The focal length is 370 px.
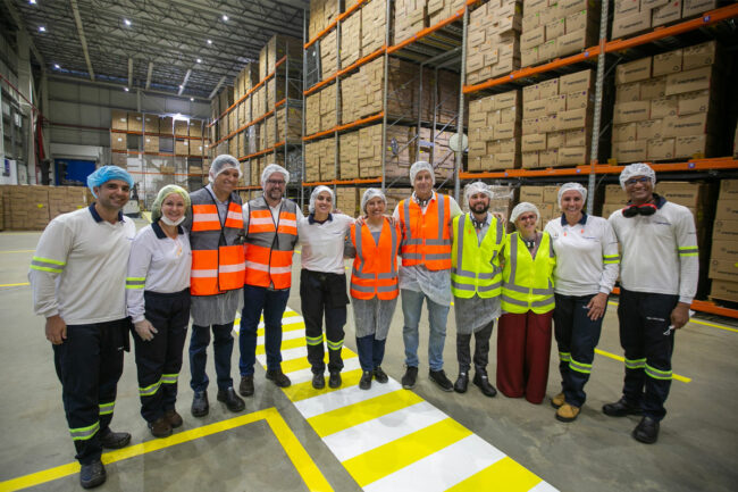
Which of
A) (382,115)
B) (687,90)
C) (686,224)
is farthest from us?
(382,115)

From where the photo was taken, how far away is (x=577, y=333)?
3.02m

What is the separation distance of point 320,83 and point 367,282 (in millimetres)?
10505

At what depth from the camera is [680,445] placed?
269 centimetres

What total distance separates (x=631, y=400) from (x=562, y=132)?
15.7 ft

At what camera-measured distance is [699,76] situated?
5.07 meters

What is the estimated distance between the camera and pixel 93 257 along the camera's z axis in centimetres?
223

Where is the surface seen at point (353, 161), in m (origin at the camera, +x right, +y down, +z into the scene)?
(-0.45, -2.47, 10.77)

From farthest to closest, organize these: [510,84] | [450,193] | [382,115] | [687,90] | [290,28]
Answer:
[290,28] → [450,193] → [382,115] → [510,84] → [687,90]

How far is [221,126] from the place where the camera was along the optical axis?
78.1 ft

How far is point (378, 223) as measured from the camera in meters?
3.38

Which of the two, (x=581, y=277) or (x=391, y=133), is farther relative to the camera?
(x=391, y=133)

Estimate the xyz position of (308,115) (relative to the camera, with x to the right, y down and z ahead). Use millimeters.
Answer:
(-2189, -4706, 13188)

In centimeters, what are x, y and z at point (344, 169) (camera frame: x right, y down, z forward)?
(-75, -234, 1126)

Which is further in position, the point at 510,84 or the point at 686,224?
the point at 510,84

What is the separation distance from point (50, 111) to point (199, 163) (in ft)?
32.8

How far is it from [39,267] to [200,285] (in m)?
0.94

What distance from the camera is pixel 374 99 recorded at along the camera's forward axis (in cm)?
976

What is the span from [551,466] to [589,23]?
21.9ft

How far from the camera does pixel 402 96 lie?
9.76 meters

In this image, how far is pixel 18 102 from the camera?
63.1ft

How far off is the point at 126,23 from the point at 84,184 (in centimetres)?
1491

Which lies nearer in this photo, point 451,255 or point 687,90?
point 451,255
